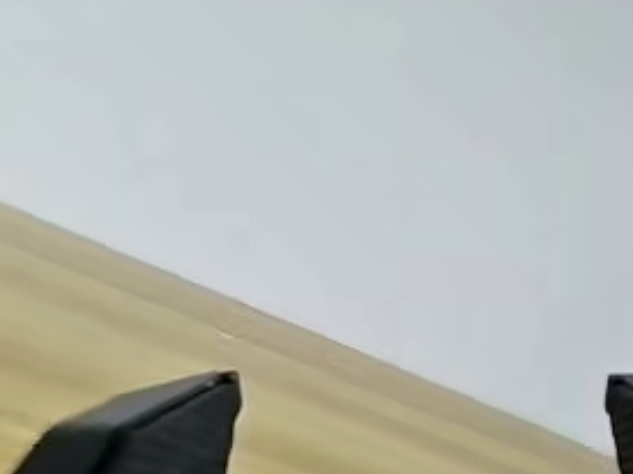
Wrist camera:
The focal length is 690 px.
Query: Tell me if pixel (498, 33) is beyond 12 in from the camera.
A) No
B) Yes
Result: B
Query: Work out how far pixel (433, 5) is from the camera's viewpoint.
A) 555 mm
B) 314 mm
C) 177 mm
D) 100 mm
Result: A
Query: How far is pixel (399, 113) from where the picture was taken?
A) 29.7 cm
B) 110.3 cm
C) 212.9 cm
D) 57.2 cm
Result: D
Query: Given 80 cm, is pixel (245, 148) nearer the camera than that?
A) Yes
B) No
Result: A
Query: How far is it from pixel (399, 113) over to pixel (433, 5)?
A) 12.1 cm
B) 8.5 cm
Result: B
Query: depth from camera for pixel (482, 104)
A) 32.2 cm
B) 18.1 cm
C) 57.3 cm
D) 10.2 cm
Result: C
